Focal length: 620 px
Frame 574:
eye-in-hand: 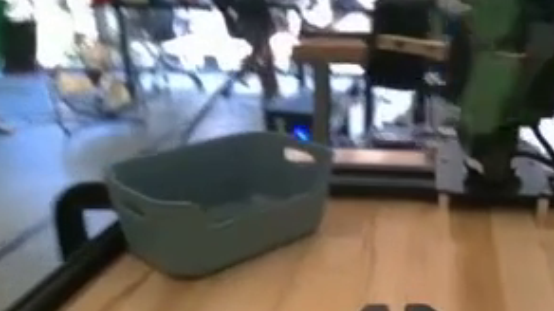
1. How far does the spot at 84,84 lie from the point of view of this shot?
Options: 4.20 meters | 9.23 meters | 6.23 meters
4.20 meters
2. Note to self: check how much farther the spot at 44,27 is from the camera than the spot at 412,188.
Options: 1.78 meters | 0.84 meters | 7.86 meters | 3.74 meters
3.74 meters
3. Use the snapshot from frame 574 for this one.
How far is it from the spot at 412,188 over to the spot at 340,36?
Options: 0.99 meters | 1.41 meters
1.41 meters
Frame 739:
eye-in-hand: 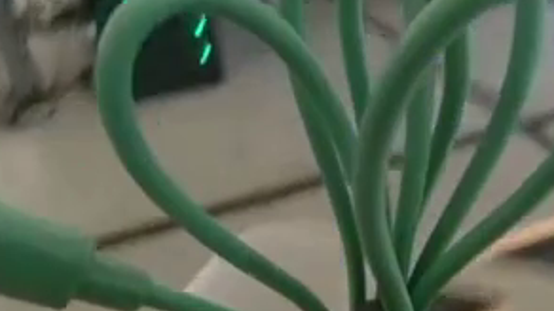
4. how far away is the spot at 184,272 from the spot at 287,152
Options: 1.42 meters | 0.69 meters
0.69 meters
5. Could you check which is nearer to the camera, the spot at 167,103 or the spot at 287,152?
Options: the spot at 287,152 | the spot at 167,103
the spot at 287,152
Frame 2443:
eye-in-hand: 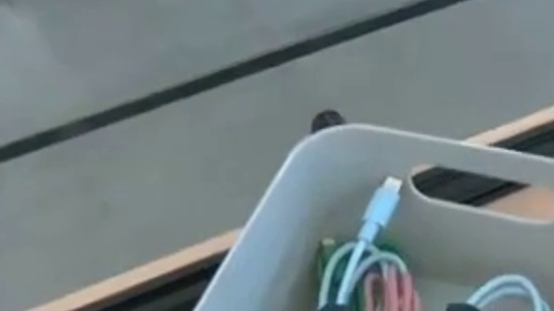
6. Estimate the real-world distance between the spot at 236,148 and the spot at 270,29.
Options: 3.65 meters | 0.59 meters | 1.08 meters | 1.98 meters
0.59 meters
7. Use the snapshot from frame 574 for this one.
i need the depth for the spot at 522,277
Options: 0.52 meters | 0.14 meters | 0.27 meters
0.52 meters
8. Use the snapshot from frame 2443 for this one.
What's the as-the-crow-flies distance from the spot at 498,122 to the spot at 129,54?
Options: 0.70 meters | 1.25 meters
1.25 meters
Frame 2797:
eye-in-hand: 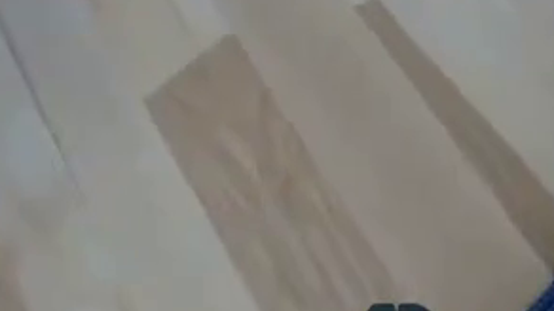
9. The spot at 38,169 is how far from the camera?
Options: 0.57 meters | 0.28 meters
0.28 meters
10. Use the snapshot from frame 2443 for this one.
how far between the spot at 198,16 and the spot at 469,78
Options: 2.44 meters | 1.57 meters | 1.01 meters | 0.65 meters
1.01 meters
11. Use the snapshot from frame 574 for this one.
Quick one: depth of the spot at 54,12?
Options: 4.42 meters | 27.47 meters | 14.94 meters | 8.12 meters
4.42 meters
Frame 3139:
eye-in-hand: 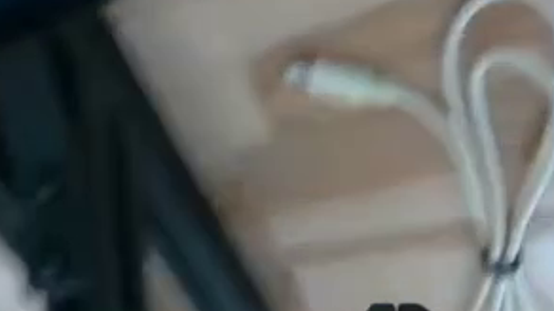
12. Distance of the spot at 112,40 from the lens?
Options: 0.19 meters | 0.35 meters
0.19 meters
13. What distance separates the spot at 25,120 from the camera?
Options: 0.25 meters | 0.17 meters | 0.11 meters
0.17 meters
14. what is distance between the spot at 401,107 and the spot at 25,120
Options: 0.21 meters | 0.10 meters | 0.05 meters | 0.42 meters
0.10 meters
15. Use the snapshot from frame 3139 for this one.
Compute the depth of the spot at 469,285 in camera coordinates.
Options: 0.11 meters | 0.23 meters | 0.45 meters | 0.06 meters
0.23 meters
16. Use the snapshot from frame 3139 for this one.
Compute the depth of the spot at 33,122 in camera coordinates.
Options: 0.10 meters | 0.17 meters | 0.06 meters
0.17 meters
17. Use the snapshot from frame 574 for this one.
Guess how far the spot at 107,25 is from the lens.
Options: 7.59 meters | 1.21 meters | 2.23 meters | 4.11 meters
4.11 meters
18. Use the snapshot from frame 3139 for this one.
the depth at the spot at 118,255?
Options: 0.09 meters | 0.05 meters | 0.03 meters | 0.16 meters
0.16 meters
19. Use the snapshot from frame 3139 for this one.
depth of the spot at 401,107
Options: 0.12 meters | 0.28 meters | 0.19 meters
0.19 meters
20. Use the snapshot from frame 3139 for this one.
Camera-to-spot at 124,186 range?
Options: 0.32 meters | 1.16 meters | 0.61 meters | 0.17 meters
0.17 meters
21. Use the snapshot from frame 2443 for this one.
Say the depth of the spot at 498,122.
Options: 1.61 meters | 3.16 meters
1.61 meters
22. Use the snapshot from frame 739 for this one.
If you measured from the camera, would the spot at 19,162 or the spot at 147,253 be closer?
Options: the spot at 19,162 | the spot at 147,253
the spot at 147,253
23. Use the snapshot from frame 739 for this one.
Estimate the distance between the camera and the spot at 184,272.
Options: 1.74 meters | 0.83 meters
1.74 meters
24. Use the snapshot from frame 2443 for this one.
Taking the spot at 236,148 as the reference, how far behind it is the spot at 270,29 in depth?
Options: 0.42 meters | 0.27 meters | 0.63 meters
0.42 meters
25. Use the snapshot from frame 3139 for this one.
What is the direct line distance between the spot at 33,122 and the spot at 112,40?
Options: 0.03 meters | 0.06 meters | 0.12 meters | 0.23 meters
0.03 meters
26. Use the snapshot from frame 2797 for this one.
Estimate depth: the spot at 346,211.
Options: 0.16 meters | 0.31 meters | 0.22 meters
0.22 meters
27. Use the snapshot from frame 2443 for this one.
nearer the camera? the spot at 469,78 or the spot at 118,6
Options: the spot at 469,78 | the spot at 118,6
the spot at 469,78
